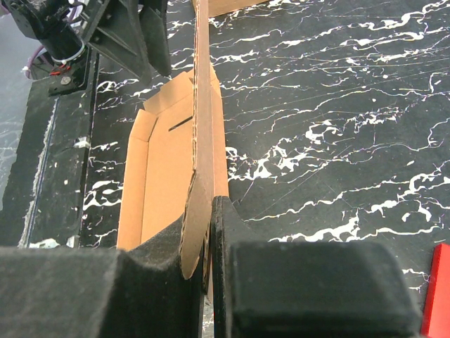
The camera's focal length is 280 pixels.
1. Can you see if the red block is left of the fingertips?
no
